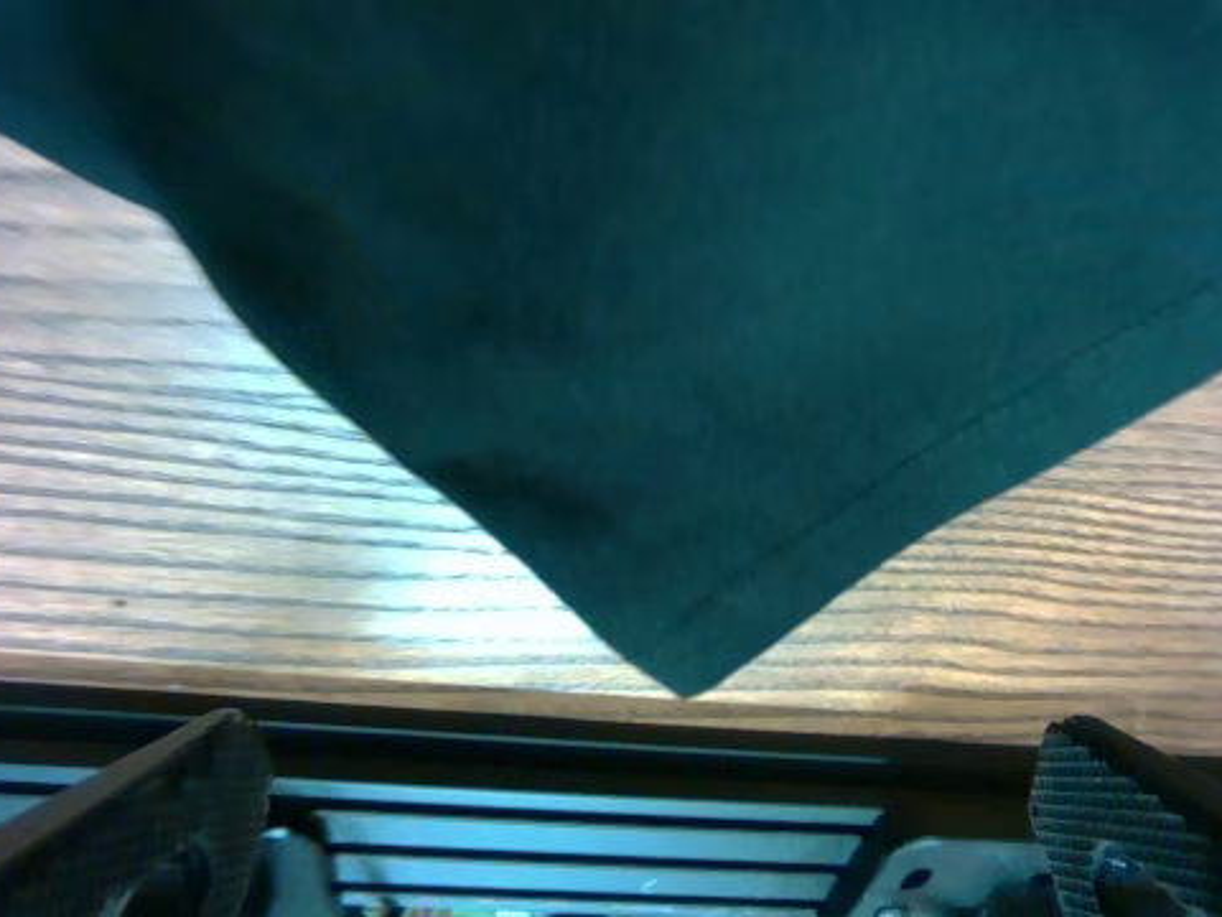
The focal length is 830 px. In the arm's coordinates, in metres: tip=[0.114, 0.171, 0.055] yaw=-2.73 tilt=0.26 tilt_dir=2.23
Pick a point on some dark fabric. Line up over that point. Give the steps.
Dark fabric: pixel (726, 268)
Going straight down, the gripper lands at: (627, 427)
Error right in the picture ≈ 0.016 m
Error up in the picture ≈ 0.029 m
Picture right, in the arm's axes = (cos(yaw), sin(yaw)) = (cos(-2.73), sin(-2.73)) = (-0.916, -0.400)
Picture up, in the arm's axes = (-sin(yaw), cos(yaw)) = (0.400, -0.916)
Move = error right · picture right + error up · picture up = 0.016 · (-0.916, -0.400) + 0.029 · (0.400, -0.916) = (-0.003, -0.033) m
Target = tip + move = (0.114, 0.171) + (-0.003, -0.033) = (0.111, 0.138) m
Length of the move = √((-0.003)² + (-0.033)²) = 0.033 m
Lined up already (within 0.02 m)? 0.033 ≥ 0.02, so no
